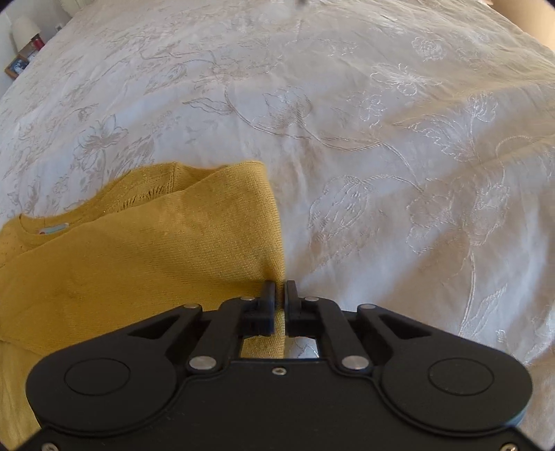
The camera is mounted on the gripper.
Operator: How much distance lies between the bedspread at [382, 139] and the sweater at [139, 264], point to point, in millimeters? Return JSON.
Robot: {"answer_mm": 200}
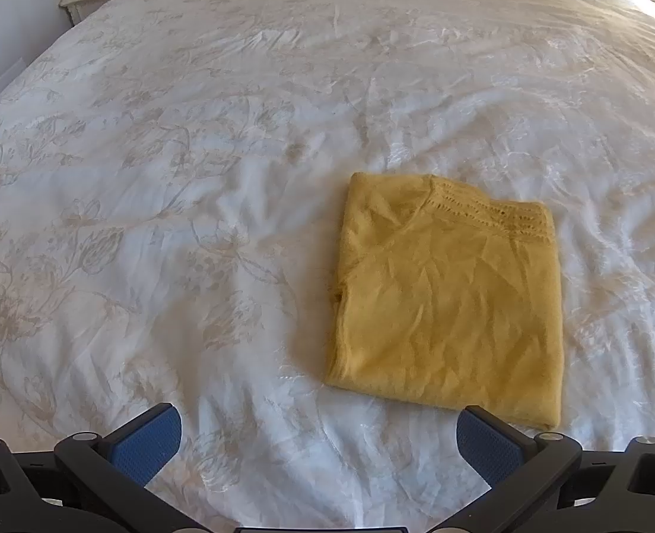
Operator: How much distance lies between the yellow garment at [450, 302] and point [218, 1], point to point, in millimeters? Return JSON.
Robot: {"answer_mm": 915}
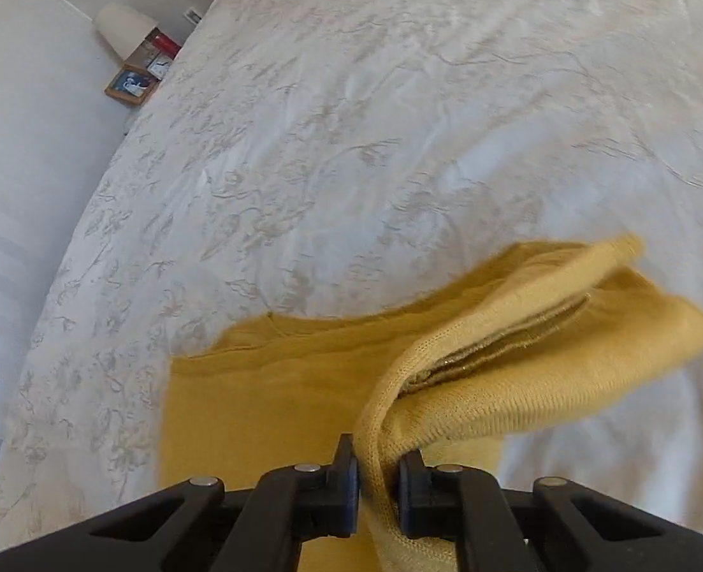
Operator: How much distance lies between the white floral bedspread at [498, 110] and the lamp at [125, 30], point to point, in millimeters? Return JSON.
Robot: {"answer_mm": 1810}
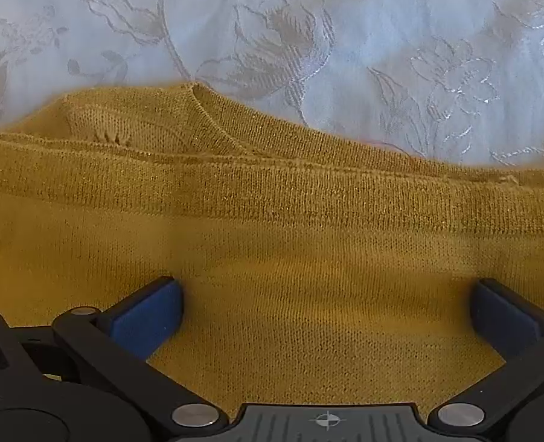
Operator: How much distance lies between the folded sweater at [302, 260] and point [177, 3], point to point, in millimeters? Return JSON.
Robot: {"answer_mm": 116}
